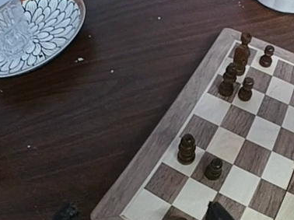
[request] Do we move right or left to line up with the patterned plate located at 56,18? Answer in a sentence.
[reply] To grasp the patterned plate located at 56,18, the jaws have to slide left.
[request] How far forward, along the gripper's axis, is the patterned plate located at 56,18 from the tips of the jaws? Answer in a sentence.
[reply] Depth-wise, along the approach, the patterned plate located at 56,18 lies in front of the fingers by 14.2 inches.
